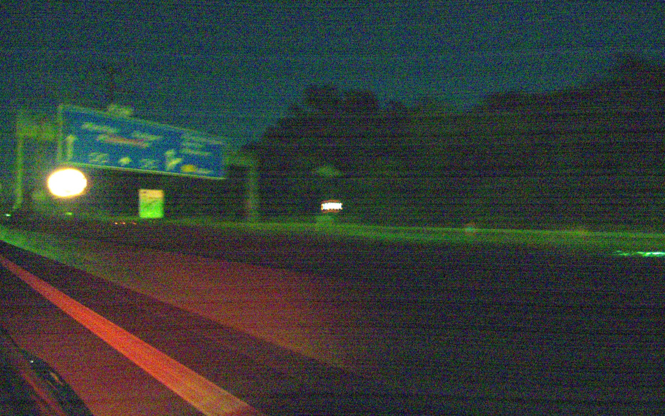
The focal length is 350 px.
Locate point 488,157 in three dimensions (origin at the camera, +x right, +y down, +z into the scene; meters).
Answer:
(14.83, -4.36, 31.72)

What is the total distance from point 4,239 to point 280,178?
90.5 feet

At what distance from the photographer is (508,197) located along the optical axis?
880 inches

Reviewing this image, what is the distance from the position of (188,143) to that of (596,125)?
3674cm

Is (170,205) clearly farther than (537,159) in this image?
Yes

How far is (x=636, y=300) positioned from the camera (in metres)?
2.17

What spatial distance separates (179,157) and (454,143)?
1012 inches

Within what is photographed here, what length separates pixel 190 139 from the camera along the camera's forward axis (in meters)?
33.5

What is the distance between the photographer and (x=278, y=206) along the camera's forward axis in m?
40.2

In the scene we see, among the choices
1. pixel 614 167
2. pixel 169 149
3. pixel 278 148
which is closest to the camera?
pixel 614 167

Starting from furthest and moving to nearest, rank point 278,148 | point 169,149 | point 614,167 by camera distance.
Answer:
point 278,148 → point 169,149 → point 614,167

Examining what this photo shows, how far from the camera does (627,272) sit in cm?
233

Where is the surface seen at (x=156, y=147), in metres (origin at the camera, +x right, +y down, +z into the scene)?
(-15.48, -5.25, 31.34)

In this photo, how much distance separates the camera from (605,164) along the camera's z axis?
25.1m

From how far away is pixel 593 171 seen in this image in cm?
2154

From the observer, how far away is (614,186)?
21438 millimetres

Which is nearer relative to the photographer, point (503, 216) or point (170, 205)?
point (503, 216)

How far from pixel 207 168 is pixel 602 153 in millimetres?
32497

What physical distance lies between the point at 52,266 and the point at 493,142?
1261 inches

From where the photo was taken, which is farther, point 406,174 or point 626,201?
point 406,174

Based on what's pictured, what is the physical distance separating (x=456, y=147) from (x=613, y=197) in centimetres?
1194

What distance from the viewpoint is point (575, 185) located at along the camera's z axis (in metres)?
21.4

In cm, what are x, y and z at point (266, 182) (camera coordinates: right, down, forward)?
(-843, -325, 4754)
